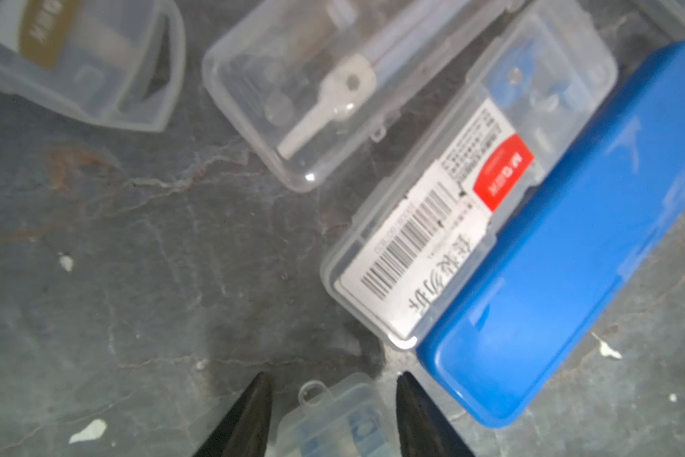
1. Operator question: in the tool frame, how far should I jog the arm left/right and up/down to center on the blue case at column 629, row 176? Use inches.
right: 4.4 and up: 2.4
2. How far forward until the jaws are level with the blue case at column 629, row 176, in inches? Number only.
1.3
